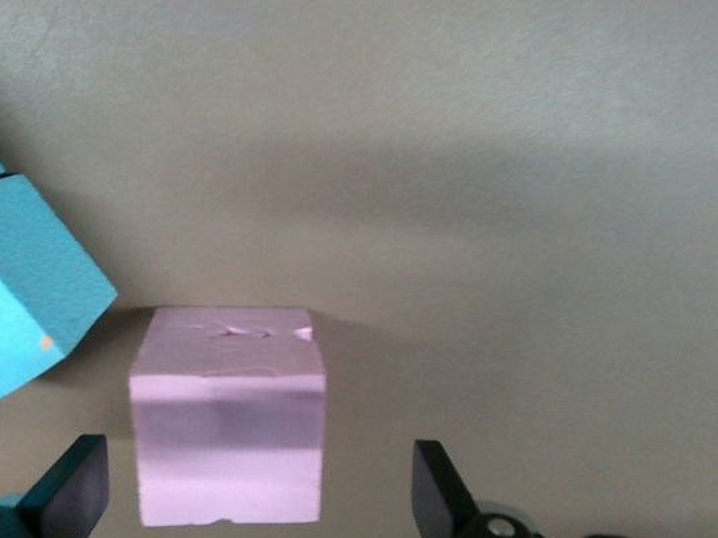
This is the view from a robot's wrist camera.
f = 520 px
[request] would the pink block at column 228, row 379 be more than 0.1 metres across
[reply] no
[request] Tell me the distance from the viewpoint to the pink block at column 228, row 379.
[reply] 0.160 metres from the camera.
